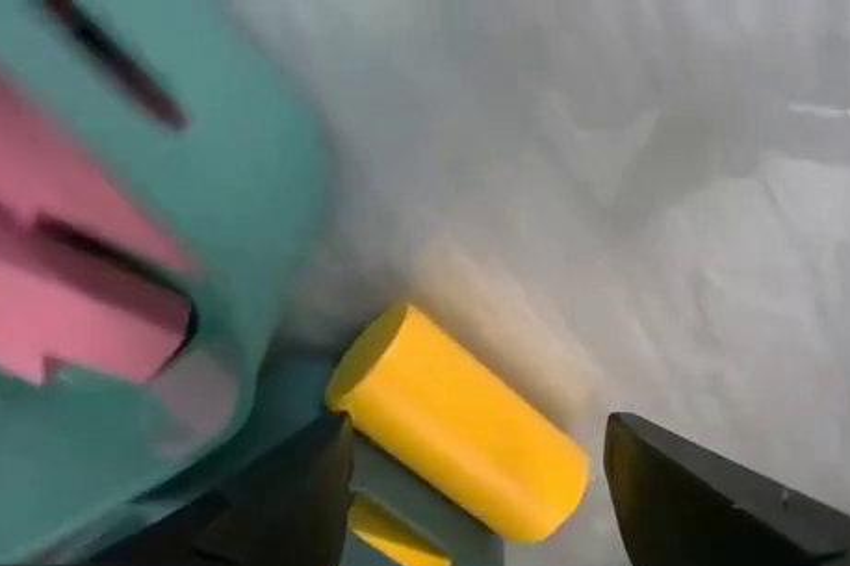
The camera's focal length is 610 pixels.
Compared with the jaws, the round yellow block at (x=425, y=399) is off to the left.
In the gripper's forward direction, the gap from the tips to the round yellow block at (x=425, y=399) measures 0.020 m.
